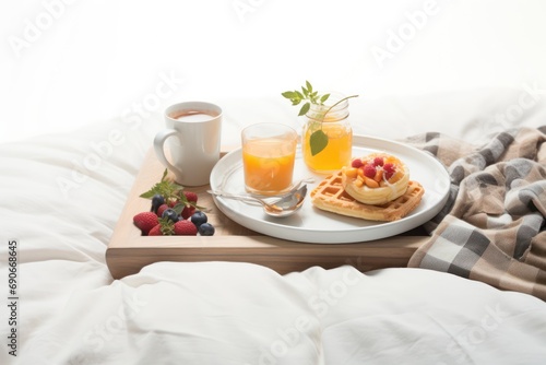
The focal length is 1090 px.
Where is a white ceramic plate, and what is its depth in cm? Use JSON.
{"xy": [327, 221], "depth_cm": 137.7}
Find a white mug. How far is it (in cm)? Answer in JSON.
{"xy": [190, 141], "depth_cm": 148.7}
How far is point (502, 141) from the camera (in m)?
1.55
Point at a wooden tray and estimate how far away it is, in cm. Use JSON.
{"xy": [237, 240], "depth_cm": 135.0}
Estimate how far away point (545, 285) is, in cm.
126.5
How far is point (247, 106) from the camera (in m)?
1.82
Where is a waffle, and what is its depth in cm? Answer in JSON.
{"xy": [359, 210], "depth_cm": 136.7}
